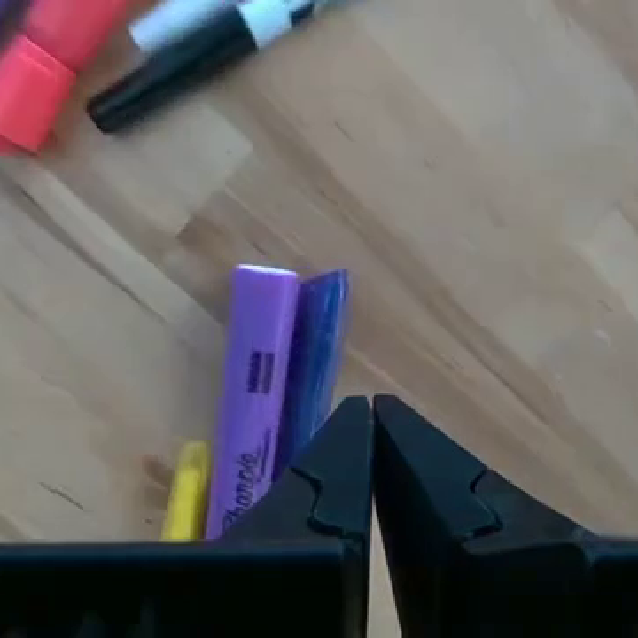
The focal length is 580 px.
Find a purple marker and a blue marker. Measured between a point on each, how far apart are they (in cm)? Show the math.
Purple marker: pixel (254, 390), depth ≈ 15.4 cm
Blue marker: pixel (314, 364), depth ≈ 16.1 cm
Offset across the image ≈ 1.7 cm
Depth offset = 16.1 - 15.4 = 0.7 cm
Distance = √(offset across the image² + depth offset²) = √(1.7² + 0.7²) = 1.8 cm
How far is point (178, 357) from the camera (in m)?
0.17
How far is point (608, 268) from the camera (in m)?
0.17
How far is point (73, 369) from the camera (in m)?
0.17
